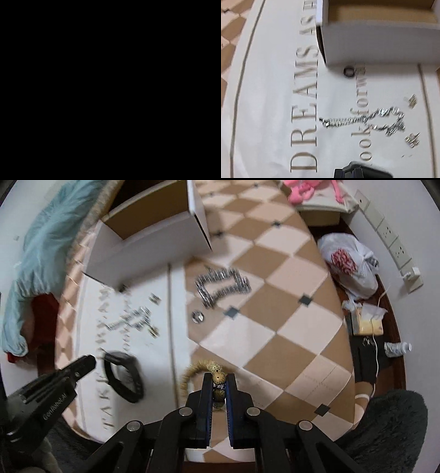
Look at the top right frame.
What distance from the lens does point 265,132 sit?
0.667ft

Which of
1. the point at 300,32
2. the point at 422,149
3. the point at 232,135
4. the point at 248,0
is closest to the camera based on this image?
the point at 422,149

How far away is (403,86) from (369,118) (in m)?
0.060

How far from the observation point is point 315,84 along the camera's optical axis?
0.736ft

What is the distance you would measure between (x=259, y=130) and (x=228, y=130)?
47mm

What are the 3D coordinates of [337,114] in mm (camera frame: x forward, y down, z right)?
(206, 28, 8)

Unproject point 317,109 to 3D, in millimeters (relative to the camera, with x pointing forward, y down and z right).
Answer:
(211, 23, -15)

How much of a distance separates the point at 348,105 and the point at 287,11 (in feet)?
0.634

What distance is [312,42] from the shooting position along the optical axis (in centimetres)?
25.3

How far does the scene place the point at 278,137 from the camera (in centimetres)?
20.0

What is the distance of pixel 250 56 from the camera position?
25.4 centimetres

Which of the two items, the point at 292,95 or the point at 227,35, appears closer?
the point at 292,95

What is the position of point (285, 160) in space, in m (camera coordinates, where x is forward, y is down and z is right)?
(0.188, 0.076, -0.051)

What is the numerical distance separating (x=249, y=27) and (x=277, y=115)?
0.560ft

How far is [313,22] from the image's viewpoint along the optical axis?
0.270 m

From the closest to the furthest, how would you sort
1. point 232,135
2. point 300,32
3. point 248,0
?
1. point 232,135
2. point 300,32
3. point 248,0

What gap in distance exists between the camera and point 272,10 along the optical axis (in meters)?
0.294

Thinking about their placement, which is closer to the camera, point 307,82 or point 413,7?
point 307,82

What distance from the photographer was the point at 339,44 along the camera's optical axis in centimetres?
22.7

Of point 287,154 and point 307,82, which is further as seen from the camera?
point 307,82

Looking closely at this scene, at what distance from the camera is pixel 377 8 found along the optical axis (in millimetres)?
276

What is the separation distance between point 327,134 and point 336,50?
105 millimetres

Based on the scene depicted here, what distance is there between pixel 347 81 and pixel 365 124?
5.6 centimetres
